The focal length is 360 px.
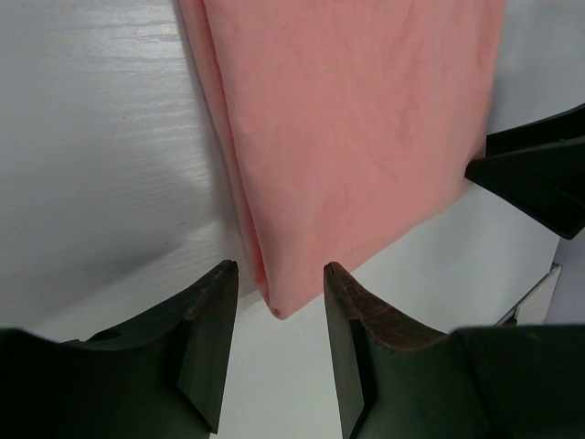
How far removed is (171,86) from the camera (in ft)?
0.44

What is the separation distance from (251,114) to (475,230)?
0.992 ft

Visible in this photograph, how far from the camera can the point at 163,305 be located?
0.311ft

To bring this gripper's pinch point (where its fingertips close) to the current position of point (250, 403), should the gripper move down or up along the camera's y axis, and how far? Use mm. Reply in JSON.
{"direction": "down", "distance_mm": 97}

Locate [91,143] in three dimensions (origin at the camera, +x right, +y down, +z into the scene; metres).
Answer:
(-0.070, -0.028, 0.123)

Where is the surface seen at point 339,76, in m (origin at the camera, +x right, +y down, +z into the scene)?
(0.021, -0.069, 0.165)

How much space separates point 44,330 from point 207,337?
0.08 m

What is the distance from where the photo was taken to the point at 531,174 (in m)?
0.24

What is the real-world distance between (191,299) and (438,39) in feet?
0.63

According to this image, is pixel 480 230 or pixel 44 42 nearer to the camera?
pixel 44 42

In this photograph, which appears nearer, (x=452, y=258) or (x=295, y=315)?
(x=295, y=315)

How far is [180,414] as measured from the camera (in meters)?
0.07

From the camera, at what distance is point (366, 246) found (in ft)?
0.69

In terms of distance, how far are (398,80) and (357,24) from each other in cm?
4.0

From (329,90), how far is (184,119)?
0.07 meters

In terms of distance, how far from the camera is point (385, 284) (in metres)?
0.28

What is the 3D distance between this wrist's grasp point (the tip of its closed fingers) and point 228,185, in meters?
0.04

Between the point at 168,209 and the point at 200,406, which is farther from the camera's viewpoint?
the point at 168,209

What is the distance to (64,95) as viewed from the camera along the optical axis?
0.11 meters

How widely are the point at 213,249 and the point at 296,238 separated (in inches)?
1.57

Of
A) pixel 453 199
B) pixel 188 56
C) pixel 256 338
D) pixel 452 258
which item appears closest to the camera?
pixel 188 56

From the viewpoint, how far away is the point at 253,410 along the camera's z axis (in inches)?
9.01

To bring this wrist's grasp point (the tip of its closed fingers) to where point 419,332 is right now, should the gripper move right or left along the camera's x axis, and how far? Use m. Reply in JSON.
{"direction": "right", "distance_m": 0.031}

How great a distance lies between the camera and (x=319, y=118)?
16.5 centimetres

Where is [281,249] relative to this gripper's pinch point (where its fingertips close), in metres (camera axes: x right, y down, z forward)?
(-0.001, -0.005, 0.020)

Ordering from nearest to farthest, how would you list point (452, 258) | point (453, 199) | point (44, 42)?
point (44, 42) < point (453, 199) < point (452, 258)

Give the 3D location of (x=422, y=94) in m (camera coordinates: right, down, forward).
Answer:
(0.072, -0.074, 0.201)
